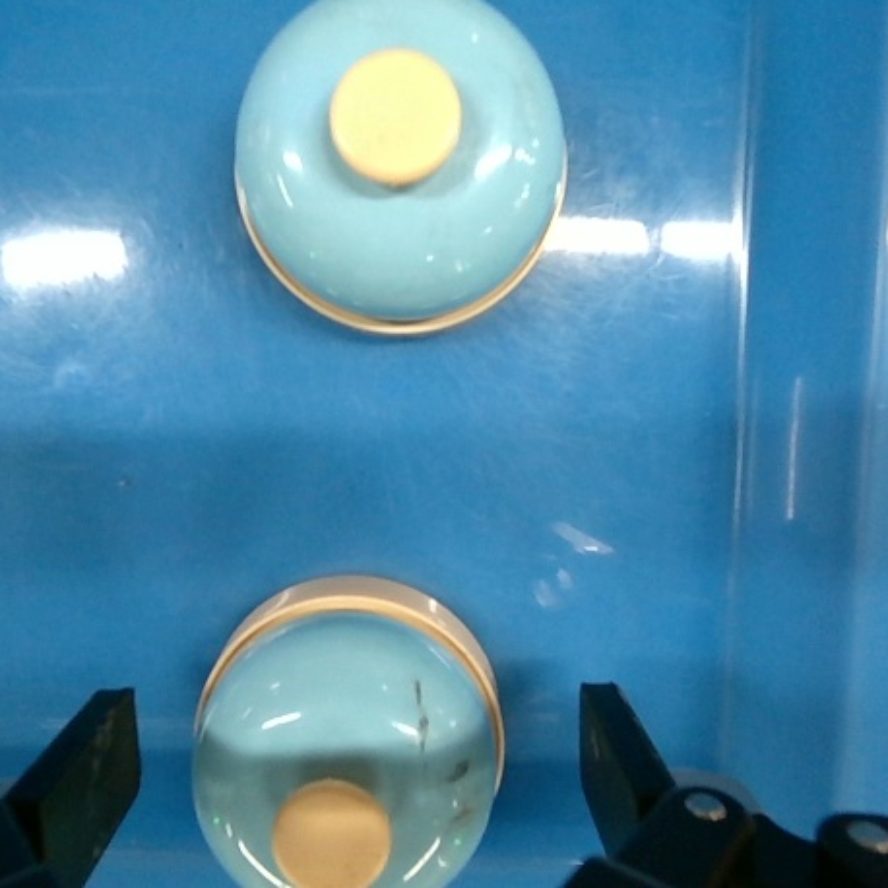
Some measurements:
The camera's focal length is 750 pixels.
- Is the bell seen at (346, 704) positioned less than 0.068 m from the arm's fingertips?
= Yes.
